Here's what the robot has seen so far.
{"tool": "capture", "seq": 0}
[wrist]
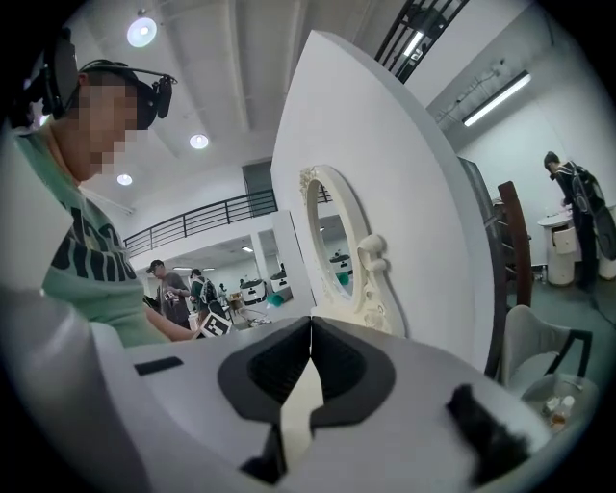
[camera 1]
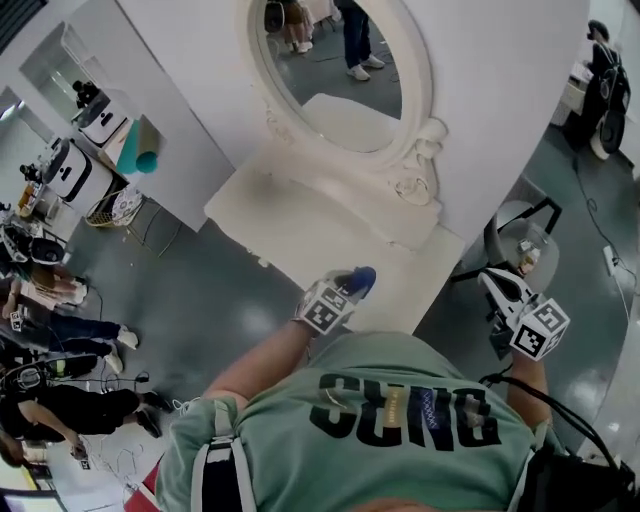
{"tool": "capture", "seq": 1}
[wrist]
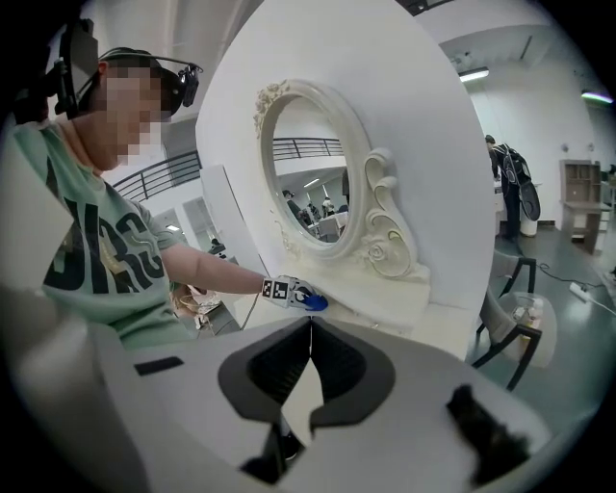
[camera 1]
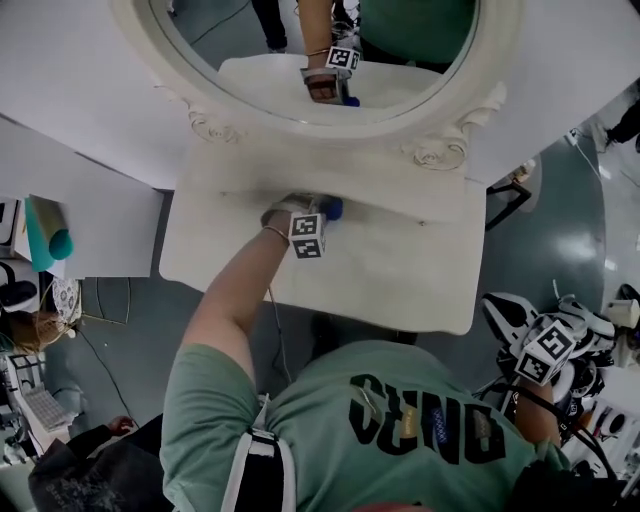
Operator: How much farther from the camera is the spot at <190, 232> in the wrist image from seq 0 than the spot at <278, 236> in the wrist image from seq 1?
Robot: 2.73 m
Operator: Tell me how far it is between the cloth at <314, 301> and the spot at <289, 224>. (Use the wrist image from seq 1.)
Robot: 0.39 m
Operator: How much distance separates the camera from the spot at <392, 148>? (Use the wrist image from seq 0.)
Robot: 0.26 m
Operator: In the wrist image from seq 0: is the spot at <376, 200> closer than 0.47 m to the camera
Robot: yes
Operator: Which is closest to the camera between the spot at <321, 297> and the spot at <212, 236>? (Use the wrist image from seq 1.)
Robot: the spot at <321, 297>
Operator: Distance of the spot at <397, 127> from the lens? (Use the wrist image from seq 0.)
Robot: 0.22 m
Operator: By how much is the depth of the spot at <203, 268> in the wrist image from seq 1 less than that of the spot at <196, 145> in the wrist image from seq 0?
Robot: 2.61 m
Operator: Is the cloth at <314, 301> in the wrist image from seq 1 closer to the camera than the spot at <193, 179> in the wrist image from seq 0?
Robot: yes
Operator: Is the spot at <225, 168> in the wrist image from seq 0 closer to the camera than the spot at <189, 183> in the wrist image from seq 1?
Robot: no
